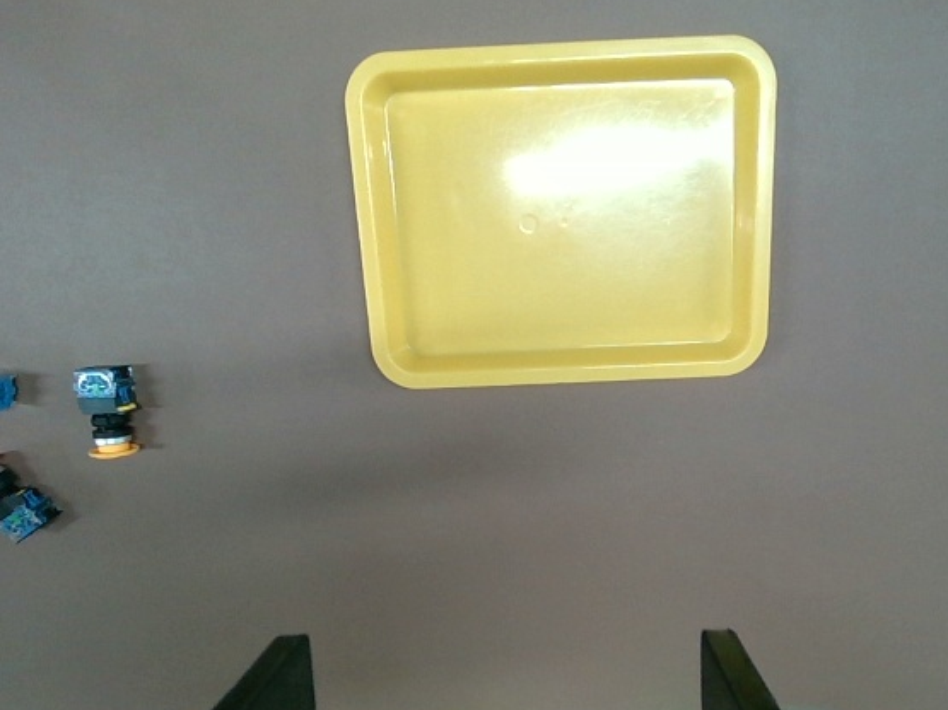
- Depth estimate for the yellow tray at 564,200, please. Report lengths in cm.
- about 54.8 centimetres
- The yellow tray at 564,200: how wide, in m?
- about 0.327 metres
